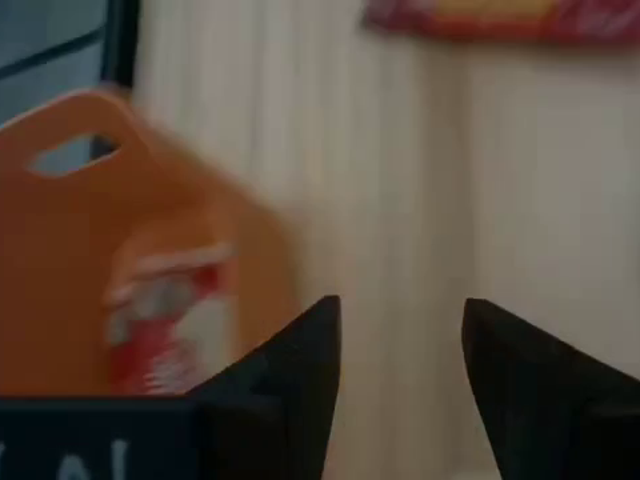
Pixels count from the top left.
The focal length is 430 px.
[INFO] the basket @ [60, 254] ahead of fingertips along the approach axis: 164 mm
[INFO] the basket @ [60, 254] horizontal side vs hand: Left
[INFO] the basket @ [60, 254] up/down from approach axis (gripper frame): 47 mm down
